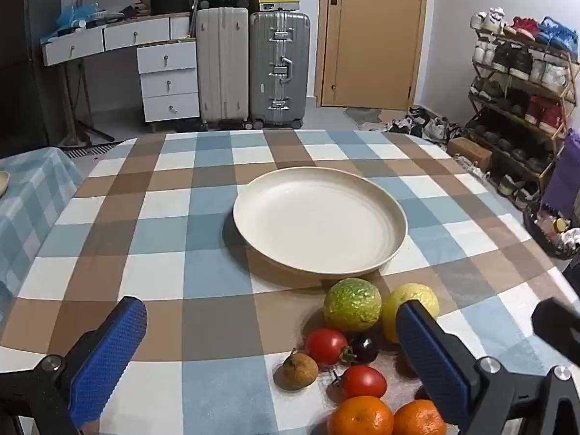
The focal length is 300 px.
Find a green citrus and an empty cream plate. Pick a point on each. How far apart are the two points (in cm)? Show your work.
Green citrus: at (352, 305), depth ≈ 20.8 cm
Empty cream plate: at (320, 222), depth ≈ 35.3 cm
Offset in the image plane ≈ 5.7 cm
Depth offset = 35.3 − 20.8 = 14.5 cm
Total distance = √(offset in the image plane² + depth offset²) = √(5.7² + 14.5²) = 15.6 cm
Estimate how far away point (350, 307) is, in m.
0.208
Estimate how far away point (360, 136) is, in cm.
59.6
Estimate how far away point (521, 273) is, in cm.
28.0
